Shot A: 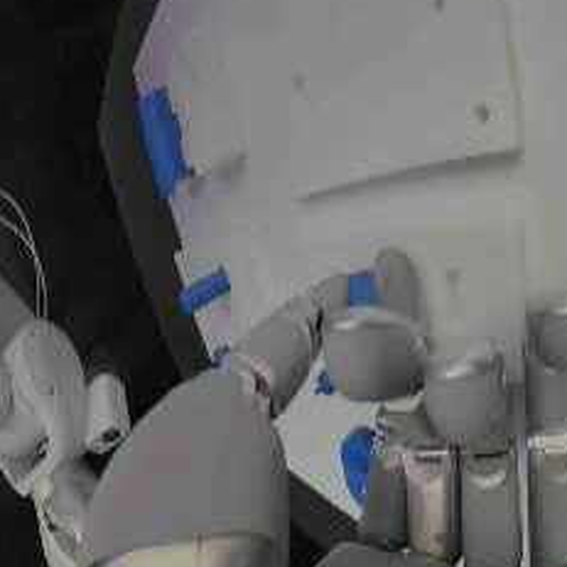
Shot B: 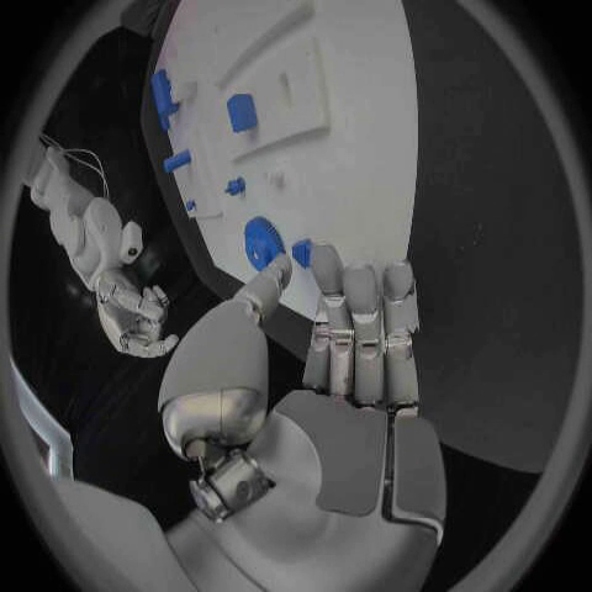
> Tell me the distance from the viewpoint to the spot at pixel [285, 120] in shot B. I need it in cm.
9.1 centimetres
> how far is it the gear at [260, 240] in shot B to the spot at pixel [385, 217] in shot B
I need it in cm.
12.2 centimetres
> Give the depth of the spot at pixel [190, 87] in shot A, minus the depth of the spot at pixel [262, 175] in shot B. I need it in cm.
7.9 centimetres
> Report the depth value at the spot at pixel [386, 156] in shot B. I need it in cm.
7.6 centimetres
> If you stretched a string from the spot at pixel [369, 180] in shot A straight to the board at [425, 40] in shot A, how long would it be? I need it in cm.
5.4 centimetres
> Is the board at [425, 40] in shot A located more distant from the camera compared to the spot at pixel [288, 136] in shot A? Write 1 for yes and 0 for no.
0
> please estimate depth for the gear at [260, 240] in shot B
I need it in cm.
17.1 centimetres
